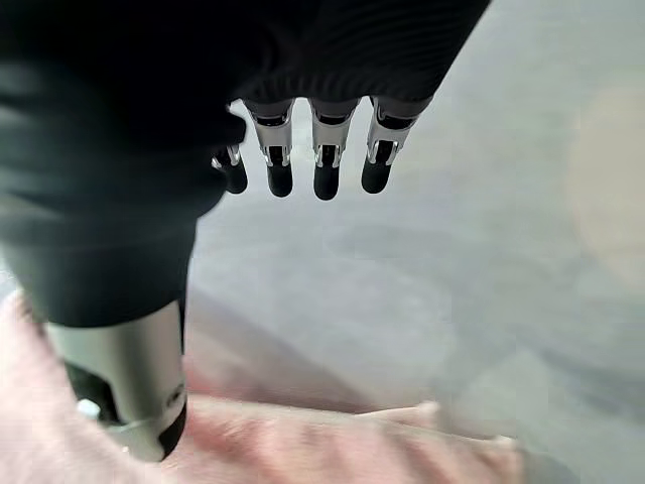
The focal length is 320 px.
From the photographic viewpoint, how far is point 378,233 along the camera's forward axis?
0.273 m

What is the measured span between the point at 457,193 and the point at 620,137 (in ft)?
0.462

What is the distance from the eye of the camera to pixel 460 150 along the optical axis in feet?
0.864

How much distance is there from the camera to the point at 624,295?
0.278 m

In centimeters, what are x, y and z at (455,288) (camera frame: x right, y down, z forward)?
(13.0, 2.7, 27.9)

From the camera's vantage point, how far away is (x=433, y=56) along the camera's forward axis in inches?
3.13

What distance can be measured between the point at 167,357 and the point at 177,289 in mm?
17

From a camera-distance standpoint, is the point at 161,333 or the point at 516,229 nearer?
the point at 161,333

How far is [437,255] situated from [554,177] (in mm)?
114

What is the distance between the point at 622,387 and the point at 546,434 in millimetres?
81

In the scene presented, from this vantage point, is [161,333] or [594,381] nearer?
[161,333]

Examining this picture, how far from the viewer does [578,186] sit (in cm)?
26.7

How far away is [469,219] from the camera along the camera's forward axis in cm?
27.1

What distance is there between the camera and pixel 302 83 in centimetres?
7.9

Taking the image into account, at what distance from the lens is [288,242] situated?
0.274 m

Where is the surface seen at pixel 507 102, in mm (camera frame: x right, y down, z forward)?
(162, -126, 258)

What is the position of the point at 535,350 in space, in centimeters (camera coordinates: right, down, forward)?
(20.4, 8.3, 28.5)

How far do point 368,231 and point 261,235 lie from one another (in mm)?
92

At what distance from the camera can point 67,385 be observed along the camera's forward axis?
0.240 metres

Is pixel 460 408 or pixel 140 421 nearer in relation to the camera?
pixel 140 421

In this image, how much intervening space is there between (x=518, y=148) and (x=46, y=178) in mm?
312
